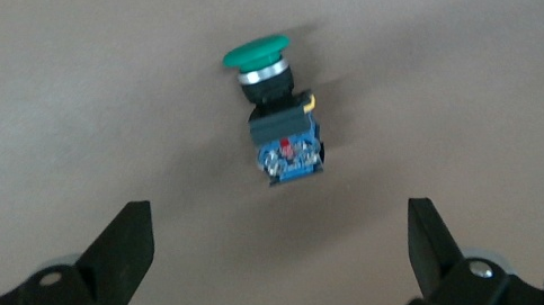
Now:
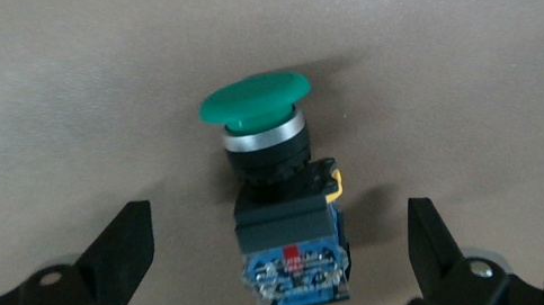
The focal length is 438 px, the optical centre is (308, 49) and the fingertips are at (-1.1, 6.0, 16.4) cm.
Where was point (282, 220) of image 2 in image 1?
[277, 123]
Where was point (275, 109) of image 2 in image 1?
[268, 55]
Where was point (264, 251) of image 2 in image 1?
[268, 143]
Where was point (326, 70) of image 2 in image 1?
[301, 32]
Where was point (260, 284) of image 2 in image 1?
[268, 165]
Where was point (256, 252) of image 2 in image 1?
[263, 144]
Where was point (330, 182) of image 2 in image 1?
[306, 99]
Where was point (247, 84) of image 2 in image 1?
[250, 44]
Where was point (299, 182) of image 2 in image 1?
[286, 100]
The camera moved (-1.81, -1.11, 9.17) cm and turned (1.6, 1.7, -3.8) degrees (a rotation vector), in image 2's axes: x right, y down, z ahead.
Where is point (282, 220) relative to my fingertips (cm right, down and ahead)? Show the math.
Same point in image 1: (277, 123)
Lens distortion: small
Corrected for the turn = (277, 123) rotated by (-1.6, -1.7, 3.8) degrees = (258, 133)
Parallax in y = 133 - 220 = -87 px
Pixels from centre = 133 - 49 = 84 px
Depth = (focal length × move down - pixels from centre × move ahead) / parallax = (438 × (-1.11) - 84 × 9.17) / (-87) = (-486.18 - 770.28) / (-87) = -1256.46 / (-87) = 14.4 cm
Right of the camera = (x - centre x) × depth / focal length = (282 - 308) × 14.4 / 438 = -0.9 cm
Down from the camera = (y - centre y) × depth / focal length = (220 - 49) × 14.4 / 438 = 5.6 cm
Offset = (right, down, depth) - fingertips = (-0.9, 5.6, 14.4) - (-1.1, 6.0, 16.4) = (0.2, -0.4, -2.0) cm
Would closing now pinch that exact spot? yes
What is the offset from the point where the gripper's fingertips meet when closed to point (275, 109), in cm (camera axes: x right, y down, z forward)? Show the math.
Same point in image 1: (268, 55)
Lens distortion: small
Corrected for the turn = (268, 55) rotated by (-1.6, -1.7, 3.8) degrees = (254, 64)
Parallax in y = 64 - 109 = -45 px
Pixels from centre = 64 - 49 = 15 px
Depth = (focal length × move down - pixels from centre × move ahead) / parallax = (438 × (-1.11) - 15 × 9.17) / (-45) = (-486.18 - 137.55) / (-45) = -623.73 / (-45) = 13.9 cm
Right of the camera = (x - centre x) × depth / focal length = (275 - 308) × 13.9 / 438 = -1.0 cm
Down from the camera = (y - centre y) × depth / focal length = (109 - 49) × 13.9 / 438 = 1.9 cm
Offset = (right, down, depth) - fingertips = (-1.0, 1.9, 13.9) - (-1.1, 6.0, 16.4) = (0.1, -4.1, -2.5) cm
Would closing now pinch that exact spot? no
